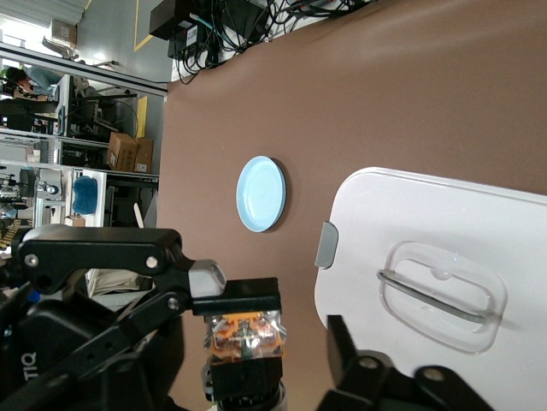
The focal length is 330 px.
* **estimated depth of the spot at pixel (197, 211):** 108.9 centimetres
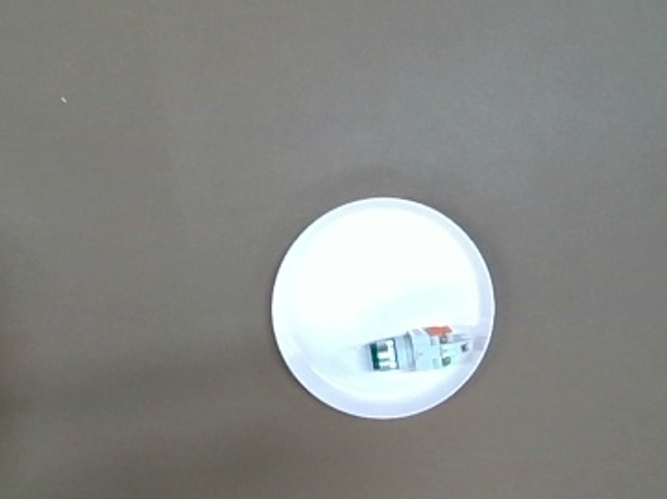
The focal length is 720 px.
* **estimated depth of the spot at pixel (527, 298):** 60.7 centimetres
